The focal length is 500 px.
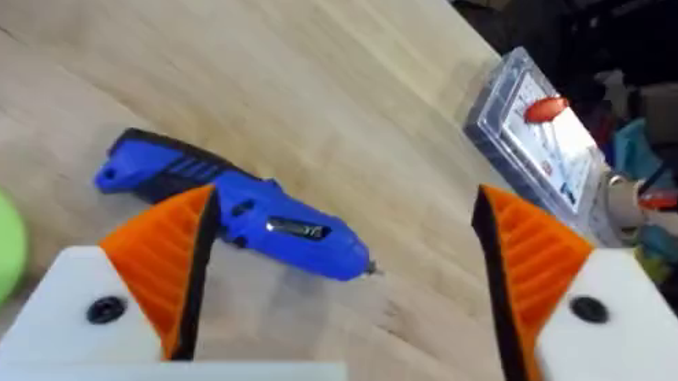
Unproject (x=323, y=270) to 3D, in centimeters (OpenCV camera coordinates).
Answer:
(-1.2, 5.9, 37.6)

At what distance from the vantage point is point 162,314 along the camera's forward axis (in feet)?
0.410

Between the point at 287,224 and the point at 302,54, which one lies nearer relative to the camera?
the point at 287,224

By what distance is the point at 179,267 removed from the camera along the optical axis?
0.460ft

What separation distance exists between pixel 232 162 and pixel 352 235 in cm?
10.6

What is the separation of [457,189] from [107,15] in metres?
0.351

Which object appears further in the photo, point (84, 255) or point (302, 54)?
point (302, 54)

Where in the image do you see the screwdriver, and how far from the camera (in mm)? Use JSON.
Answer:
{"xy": [234, 210], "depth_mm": 335}

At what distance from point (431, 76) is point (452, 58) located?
4.4cm

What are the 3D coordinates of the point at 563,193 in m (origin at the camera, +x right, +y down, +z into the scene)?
(0.248, 0.004, 0.555)

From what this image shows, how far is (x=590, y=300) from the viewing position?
122 millimetres

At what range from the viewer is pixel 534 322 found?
4.72 inches

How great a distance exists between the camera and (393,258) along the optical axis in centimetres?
45.2

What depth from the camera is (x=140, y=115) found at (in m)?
0.346

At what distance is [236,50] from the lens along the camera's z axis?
0.395m

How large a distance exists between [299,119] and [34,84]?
191 mm

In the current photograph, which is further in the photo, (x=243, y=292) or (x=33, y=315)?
(x=243, y=292)

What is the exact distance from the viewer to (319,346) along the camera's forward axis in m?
0.398
